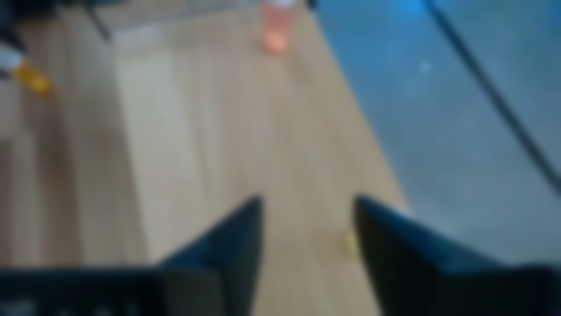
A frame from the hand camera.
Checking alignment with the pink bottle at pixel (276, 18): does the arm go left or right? left
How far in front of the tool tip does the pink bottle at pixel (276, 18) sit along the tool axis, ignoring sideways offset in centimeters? 17.0
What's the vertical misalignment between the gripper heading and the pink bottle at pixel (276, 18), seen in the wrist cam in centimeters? 8.2 up
